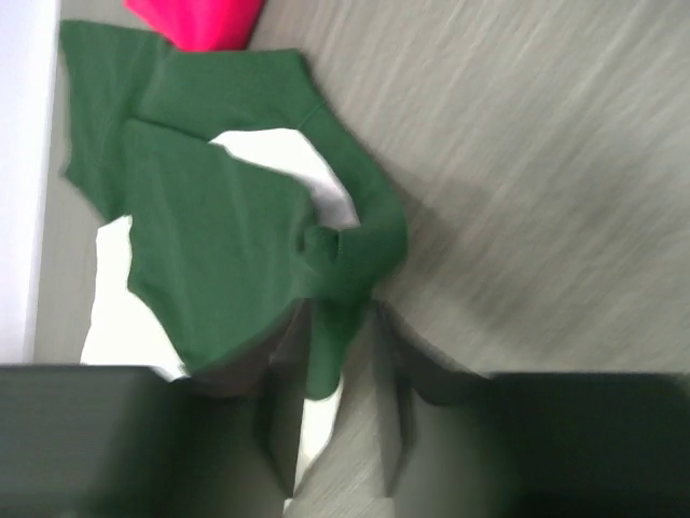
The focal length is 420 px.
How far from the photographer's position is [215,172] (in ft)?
1.013

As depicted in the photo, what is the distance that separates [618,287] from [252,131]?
0.224 metres

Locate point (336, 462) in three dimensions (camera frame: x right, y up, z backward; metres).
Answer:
(-0.007, -0.138, -0.285)

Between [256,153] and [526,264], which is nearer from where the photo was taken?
[526,264]

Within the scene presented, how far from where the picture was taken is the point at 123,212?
425 millimetres

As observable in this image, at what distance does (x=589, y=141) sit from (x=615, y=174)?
1.6 cm

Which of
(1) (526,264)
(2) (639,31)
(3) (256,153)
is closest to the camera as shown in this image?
(2) (639,31)

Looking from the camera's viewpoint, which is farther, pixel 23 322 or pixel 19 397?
pixel 23 322

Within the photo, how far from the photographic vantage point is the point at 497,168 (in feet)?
0.624

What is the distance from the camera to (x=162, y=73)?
1.117ft

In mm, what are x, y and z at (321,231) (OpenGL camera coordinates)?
(-12, 13, -208)

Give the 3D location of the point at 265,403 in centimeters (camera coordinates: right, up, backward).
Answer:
(-1.3, -2.4, -6.9)

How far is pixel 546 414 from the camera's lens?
0.107 feet

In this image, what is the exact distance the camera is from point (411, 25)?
0.678 feet

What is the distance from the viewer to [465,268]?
0.679 feet

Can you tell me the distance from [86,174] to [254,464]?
50.2 centimetres

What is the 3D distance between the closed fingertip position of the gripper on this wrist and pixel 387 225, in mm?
79

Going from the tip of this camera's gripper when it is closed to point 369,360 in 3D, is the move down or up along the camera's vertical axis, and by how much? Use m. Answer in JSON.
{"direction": "down", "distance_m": 0.044}

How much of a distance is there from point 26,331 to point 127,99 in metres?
0.596

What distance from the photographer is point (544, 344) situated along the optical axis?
0.188 meters

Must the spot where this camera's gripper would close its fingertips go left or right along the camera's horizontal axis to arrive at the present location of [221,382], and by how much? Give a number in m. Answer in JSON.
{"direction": "left", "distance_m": 0.019}

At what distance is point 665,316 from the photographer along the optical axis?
15.9 centimetres

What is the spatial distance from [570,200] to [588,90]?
4.3 centimetres

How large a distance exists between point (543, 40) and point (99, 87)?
0.437 m

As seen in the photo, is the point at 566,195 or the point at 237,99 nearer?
the point at 566,195

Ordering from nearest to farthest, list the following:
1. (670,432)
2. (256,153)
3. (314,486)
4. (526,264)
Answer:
(670,432)
(526,264)
(256,153)
(314,486)

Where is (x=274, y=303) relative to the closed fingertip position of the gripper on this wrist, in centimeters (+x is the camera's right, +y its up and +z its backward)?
(-4.5, -1.2, -13.1)
